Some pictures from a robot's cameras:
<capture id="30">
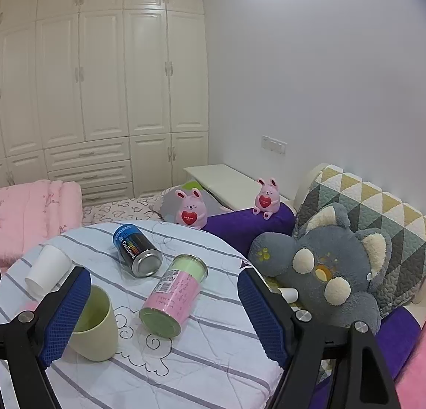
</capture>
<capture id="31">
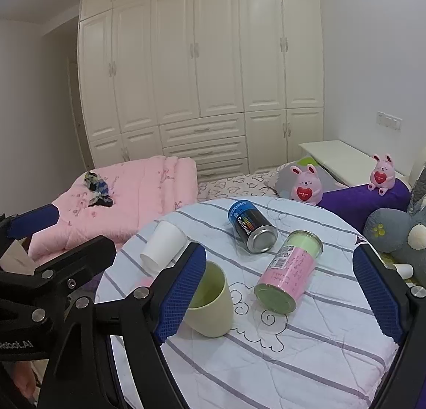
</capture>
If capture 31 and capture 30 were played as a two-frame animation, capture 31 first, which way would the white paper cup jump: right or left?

left

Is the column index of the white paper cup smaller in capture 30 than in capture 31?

yes

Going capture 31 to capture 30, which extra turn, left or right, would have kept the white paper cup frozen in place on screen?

left

